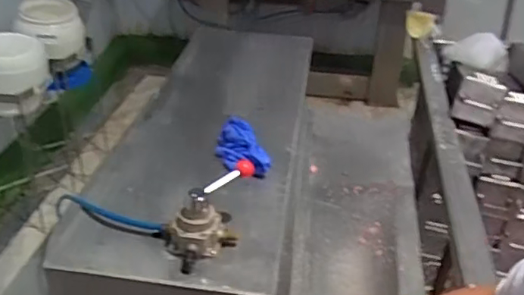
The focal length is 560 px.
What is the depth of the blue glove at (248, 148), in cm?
90.3
